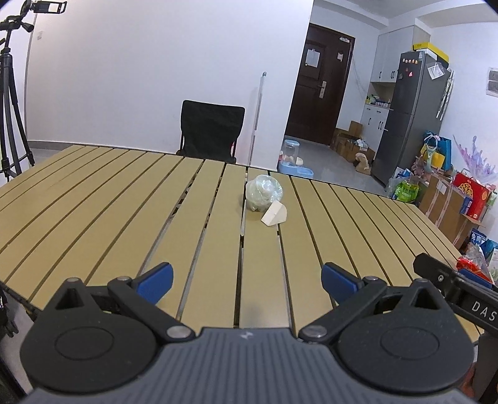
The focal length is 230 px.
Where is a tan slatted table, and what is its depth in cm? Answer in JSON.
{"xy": [93, 199], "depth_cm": 36.1}
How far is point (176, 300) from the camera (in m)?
0.23
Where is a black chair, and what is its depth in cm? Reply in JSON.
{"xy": [212, 134], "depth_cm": 126.7}
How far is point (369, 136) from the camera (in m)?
3.38
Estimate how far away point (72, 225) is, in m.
0.28
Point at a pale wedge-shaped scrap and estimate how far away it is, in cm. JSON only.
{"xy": [274, 213], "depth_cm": 39.1}
